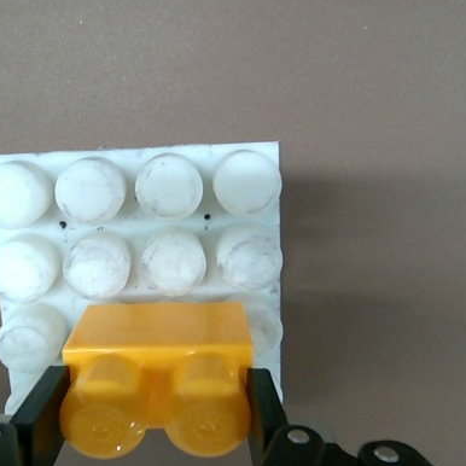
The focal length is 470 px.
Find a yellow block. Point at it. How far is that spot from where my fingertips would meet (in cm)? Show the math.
Where the fingertips would meet: at (157, 390), depth ~ 16.4 cm
Yellow block: at (152, 365), depth ~ 14.8 cm
Ahead = object depth - fingertip depth = 14.8 - 16.4 = -1.6 cm
Right of the fingertips ~ -0.1 cm
Down from the fingertips ~ -1.4 cm
Distance = sqrt(ahead**2 + right**2 + down**2) = sqrt((-1.6)**2 + (-0.1)**2 + (-1.4)**2) = 2.1 cm
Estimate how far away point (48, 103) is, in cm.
19.4
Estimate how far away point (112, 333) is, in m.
0.16
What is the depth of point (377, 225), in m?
0.22
